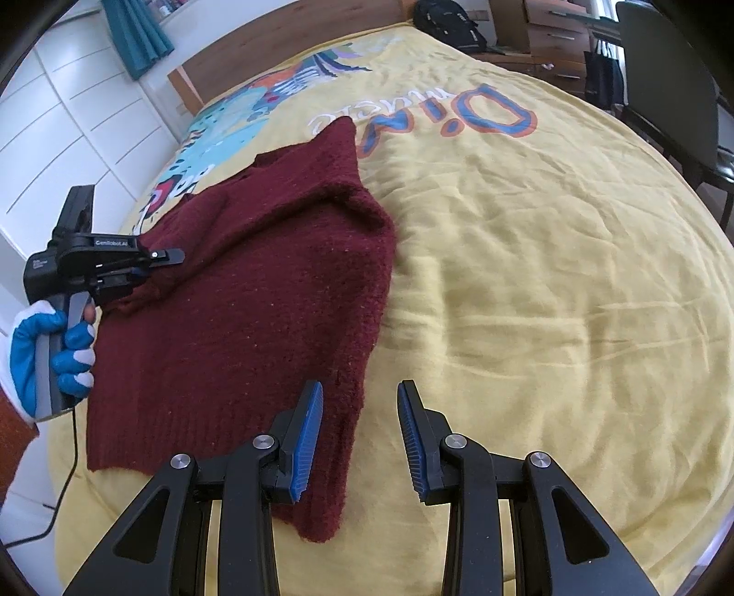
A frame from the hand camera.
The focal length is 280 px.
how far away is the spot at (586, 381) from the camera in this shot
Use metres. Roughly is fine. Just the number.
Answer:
0.13
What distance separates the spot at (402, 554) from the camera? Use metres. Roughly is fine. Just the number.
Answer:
0.12
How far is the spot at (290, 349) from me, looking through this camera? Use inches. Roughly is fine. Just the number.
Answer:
8
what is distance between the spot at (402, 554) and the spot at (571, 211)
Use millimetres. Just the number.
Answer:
277
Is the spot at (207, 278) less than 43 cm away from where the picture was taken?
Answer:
yes
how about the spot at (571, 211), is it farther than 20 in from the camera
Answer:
no
